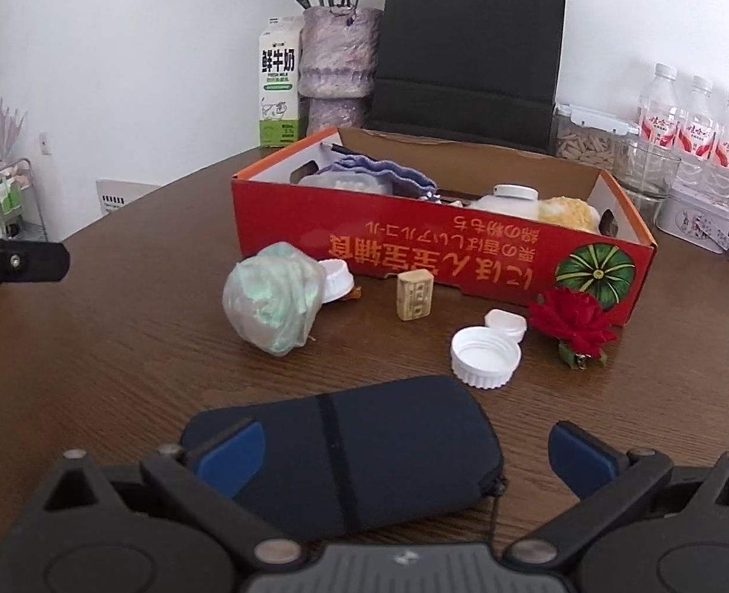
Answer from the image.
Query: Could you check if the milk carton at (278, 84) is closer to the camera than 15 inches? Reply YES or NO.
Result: NO
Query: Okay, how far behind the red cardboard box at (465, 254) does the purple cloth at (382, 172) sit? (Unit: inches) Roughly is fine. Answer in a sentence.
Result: It's 2 inches deeper.
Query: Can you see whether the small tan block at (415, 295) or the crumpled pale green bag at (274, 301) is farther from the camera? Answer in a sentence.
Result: The small tan block is the farther one.
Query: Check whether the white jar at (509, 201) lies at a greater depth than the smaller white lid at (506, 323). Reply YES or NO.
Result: YES
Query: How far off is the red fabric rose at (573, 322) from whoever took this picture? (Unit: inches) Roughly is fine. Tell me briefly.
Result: Estimated at 10 inches.
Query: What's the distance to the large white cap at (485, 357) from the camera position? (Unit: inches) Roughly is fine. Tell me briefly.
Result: Somewhere near 10 inches.
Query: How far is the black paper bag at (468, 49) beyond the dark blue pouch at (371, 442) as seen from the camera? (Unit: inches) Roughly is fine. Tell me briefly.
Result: 13 inches farther.
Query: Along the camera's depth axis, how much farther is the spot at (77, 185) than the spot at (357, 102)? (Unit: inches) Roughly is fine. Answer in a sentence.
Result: That's about 24 inches.
